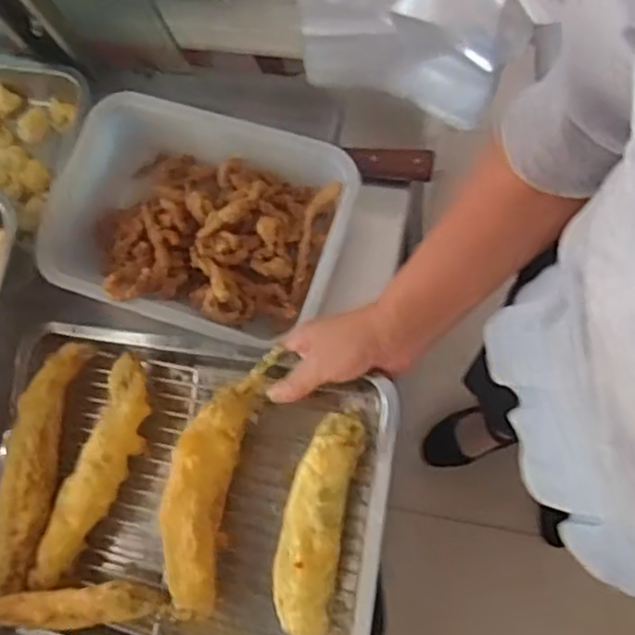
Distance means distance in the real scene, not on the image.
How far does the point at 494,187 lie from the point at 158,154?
1.325 ft

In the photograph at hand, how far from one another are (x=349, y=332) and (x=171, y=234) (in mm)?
235

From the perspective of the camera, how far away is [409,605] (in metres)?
1.431

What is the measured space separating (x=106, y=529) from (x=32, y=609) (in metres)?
0.087

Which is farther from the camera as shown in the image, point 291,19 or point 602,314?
point 291,19

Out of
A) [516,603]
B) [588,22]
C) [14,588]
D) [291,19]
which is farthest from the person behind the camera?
[516,603]

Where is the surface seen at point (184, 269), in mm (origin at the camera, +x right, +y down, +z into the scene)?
(-131, -48, 705)

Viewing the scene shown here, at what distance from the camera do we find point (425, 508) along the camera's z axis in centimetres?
139.2

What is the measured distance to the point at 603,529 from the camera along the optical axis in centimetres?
47.5

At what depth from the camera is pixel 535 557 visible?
4.452 feet

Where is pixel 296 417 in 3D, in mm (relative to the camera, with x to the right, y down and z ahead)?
(-19, 86, 627)

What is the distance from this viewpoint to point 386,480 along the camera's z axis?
0.571 m

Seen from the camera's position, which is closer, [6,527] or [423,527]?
[6,527]

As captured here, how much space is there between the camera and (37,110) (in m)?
0.780

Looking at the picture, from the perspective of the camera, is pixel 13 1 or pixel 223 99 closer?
pixel 13 1

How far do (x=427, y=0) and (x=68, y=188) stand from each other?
1.354 ft

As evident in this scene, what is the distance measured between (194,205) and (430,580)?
1002mm

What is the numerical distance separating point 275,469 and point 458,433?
79.7 cm

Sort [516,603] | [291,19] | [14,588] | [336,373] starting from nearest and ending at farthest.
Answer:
1. [336,373]
2. [14,588]
3. [291,19]
4. [516,603]

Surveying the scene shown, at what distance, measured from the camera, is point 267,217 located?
0.678 meters

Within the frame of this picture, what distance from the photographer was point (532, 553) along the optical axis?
1.354m

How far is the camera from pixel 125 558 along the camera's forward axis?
0.677 meters

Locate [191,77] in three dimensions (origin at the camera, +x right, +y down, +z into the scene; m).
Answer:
(-0.142, -0.270, 0.798)
